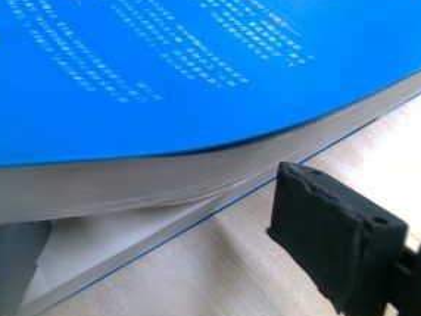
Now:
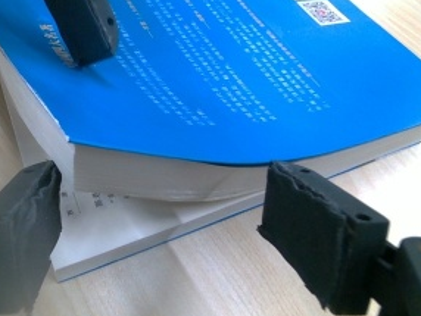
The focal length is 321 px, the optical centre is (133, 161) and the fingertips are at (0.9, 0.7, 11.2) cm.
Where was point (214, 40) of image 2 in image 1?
out of view
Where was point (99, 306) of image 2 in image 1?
out of view
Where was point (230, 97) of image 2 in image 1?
[185, 62]
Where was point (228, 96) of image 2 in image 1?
[183, 61]
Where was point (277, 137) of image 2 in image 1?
[250, 104]
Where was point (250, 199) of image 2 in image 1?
[231, 190]
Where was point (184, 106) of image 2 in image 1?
[120, 80]
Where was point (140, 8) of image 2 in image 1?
out of view
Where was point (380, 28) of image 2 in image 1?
out of view
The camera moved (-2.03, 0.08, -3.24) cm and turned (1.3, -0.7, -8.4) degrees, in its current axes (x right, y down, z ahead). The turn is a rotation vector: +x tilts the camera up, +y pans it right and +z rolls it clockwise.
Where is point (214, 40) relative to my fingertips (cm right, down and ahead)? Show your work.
Match in image 1: out of view, so can't triangulate
Estimated depth ≈ 17.0 cm
Right of the camera = (x - centre x) · depth / focal length = (214 - 133) · 17.0 / 321 = 4.3 cm
Down from the camera = (y - centre y) · depth / focal length = (40 - 161) · 17.0 / 321 = -6.4 cm
From the fingertips = (right, down, depth) - fingertips = (4.3, -6.4, 17.0) - (0.9, 0.7, 11.2) = (3.4, -7.1, 5.8) cm
If I closed now, would that point be between the fingertips? no
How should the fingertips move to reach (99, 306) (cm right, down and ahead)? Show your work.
Match in image 1: out of view, so can't triangulate
Estimated depth ≈ 13.1 cm
Right of the camera = (x - centre x) · depth / focal length = (99 - 133) · 13.1 / 321 = -1.4 cm
Down from the camera = (y - centre y) · depth / focal length = (306 - 161) · 13.1 / 321 = 5.9 cm
From the fingertips = (right, down, depth) - fingertips = (-1.4, 5.9, 13.1) - (0.9, 0.7, 11.2) = (-2.3, 5.2, 1.9) cm
If I closed now, would that point be between the fingertips? no
